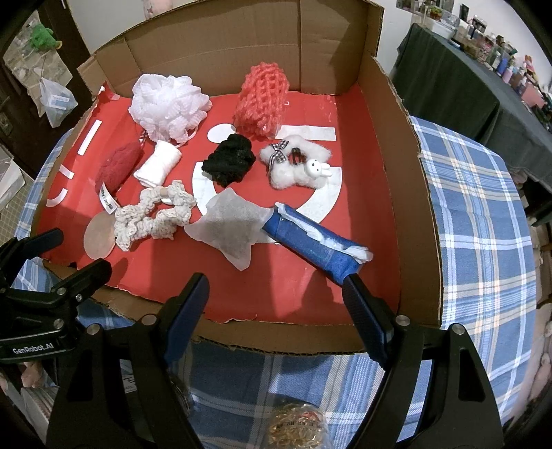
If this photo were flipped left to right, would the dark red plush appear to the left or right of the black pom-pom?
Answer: right
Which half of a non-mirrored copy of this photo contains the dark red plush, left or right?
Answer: left
